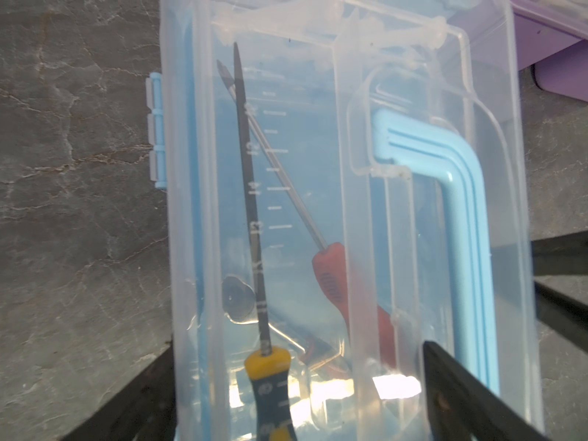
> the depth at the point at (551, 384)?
295 millimetres
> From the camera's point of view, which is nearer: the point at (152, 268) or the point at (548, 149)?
the point at (152, 268)
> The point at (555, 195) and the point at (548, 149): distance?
55 millimetres
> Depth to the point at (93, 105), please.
163 millimetres
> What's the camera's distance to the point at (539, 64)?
294 millimetres
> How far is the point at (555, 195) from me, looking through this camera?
309 millimetres
